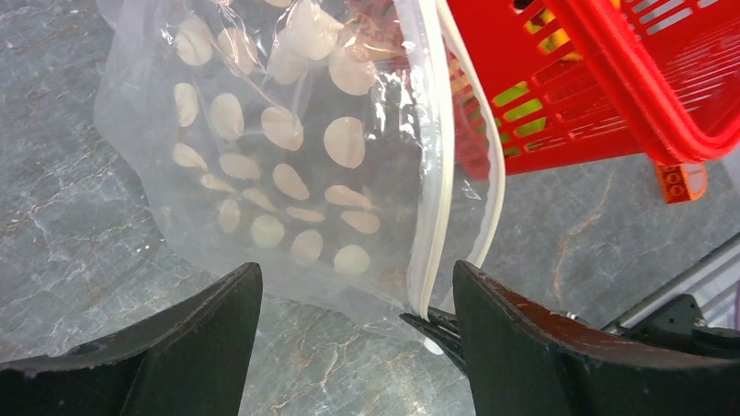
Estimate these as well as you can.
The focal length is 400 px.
Say whether the red basket located at 648,98 is left of the gripper.
Options: No | Yes
Answer:
No
how far till the fingertips are even with the red basket located at 648,98
Options: 0.047 meters | 0.095 meters | 0.190 meters | 0.381 meters
Answer:
0.095 meters
